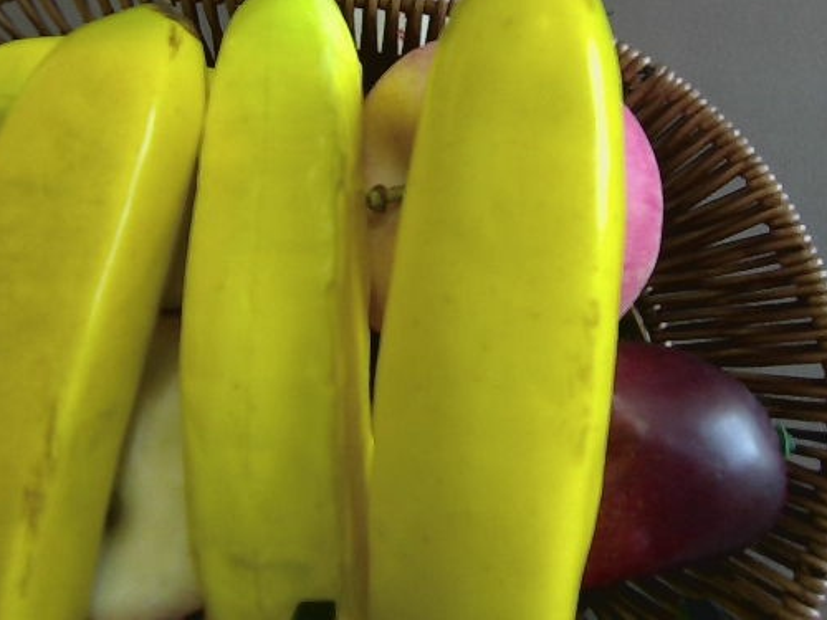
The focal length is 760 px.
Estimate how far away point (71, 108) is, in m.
0.14
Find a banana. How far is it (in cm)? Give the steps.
Position in the image: (493, 381)
Edges: (395, 268), (619, 287)
Size in the image = √((619 - 395)² + (287 - 268)²) = 225 px
Real size ≈ 3.6 cm
Depth = focal length · real size / size in the image = 760 · 3.6 / 225 = 12.2 cm
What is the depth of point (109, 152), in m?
0.14
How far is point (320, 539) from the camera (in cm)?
13.8
